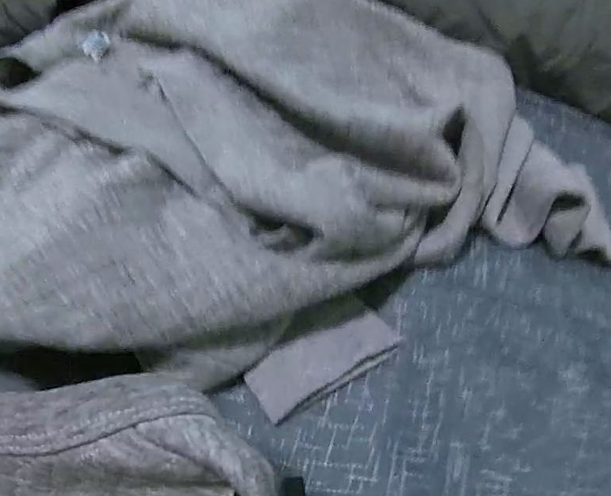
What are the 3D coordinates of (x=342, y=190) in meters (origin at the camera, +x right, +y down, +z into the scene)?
(0.017, -0.026, 0.219)

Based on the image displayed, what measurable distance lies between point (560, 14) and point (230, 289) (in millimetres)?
415

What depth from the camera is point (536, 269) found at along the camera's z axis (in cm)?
28.9

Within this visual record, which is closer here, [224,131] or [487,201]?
[224,131]

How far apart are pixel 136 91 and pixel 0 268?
12.3cm

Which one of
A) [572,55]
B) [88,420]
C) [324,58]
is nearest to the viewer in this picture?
[88,420]

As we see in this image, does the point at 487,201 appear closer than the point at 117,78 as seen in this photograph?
No

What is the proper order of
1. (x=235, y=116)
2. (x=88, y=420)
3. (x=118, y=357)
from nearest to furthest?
(x=88, y=420), (x=118, y=357), (x=235, y=116)

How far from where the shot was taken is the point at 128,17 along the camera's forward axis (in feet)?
1.010

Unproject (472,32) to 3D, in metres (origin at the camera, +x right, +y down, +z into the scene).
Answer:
(0.153, -0.208, 0.404)

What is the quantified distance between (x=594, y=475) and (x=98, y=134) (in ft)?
0.986

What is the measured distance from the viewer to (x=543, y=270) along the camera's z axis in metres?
0.290

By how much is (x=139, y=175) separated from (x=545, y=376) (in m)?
0.228

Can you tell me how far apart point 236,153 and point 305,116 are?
48 millimetres

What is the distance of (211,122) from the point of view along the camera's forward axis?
24.4 cm

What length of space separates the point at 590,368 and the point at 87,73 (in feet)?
1.082

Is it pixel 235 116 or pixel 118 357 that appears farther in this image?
pixel 235 116

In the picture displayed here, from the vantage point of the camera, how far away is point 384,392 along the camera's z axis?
22.1 centimetres

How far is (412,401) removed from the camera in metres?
0.219

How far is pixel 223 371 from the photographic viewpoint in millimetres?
213

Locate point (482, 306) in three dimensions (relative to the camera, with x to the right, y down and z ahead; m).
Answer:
(0.100, 0.029, 0.263)

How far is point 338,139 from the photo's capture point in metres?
0.249

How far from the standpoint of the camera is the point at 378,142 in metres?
0.246
